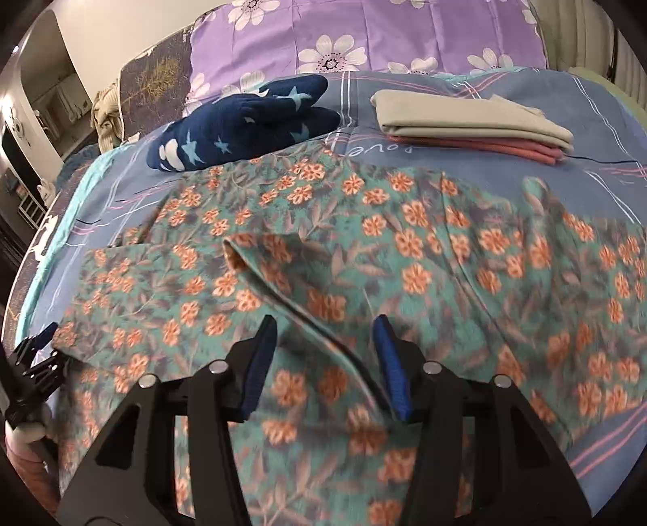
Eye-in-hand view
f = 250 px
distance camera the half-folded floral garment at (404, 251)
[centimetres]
13.8
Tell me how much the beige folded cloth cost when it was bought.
The photo doesn't show what the beige cloth cost, so I can't tell.
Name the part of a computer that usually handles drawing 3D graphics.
The graphics card (GPU).
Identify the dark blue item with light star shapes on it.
It is a folded piece of star-patterned fabric.
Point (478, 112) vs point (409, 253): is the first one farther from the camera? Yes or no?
Yes
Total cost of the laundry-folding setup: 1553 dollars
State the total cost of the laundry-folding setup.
The total cost is 1553 dollars.
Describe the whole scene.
A green garment with an orange flower print is spread out, partly folded, on a bed with a striped blue cover. Behind it are folded cloths and a purple fabric with white flowers, and two black gripper arms reach in from the bottom, with another robot arm visible at the left edge.
